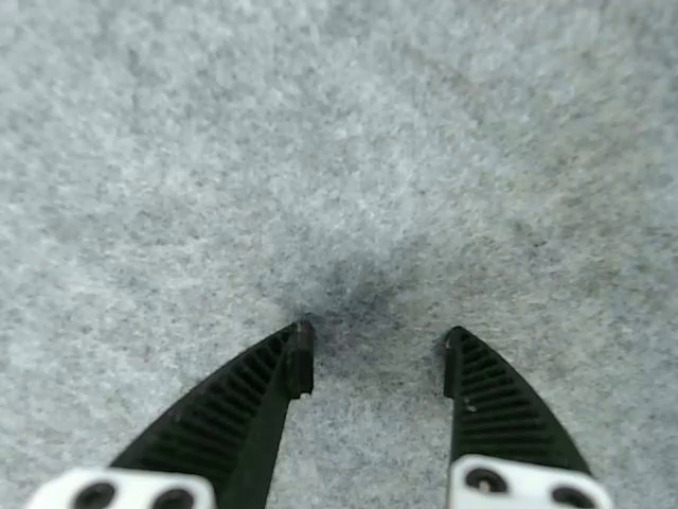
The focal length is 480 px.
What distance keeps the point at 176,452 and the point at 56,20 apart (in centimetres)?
8.3

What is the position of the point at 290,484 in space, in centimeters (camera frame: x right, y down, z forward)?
(-1.1, 6.9, 14.3)

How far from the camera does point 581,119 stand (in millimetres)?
100

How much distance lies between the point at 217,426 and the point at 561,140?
9.0cm

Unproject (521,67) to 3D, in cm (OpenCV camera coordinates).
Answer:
(3.8, -3.6, 9.6)

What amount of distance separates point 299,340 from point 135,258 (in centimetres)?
4.3

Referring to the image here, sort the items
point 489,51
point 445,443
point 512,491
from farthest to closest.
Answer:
point 445,443 → point 489,51 → point 512,491

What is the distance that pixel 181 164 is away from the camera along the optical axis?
10.4cm

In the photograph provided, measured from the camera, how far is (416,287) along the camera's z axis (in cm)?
11.6

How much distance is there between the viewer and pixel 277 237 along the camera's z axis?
0.364 ft

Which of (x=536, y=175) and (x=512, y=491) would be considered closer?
(x=512, y=491)

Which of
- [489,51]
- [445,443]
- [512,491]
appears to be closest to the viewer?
[512,491]

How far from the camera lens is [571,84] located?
9.7cm

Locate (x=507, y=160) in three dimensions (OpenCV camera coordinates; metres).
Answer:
(0.039, -0.019, 0.103)

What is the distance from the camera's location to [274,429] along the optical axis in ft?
0.343

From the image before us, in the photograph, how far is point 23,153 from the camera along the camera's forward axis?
0.337 ft

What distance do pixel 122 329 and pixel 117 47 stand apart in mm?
65

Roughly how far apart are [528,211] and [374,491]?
93 millimetres

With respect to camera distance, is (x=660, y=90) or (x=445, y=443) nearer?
(x=660, y=90)

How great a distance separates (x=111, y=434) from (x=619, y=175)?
0.470 ft

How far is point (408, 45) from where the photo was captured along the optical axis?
0.309 feet

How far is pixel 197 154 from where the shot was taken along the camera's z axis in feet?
0.337
